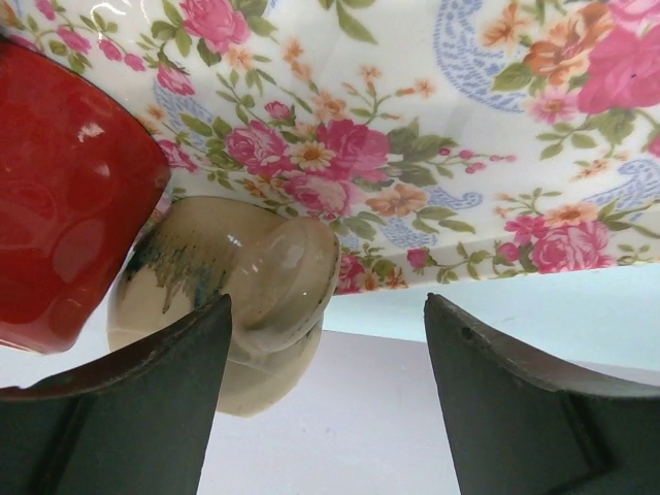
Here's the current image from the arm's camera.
Between the surface at <467, 469> and the surface at <282, 291>, the one more in the foreground is the surface at <467, 469>.
The distance between the lens and the surface at <521, 366> is 7.8 centimeters.
As the crow flies, the surface at <282, 291> to the surface at <521, 366> is 9.1 centimeters.
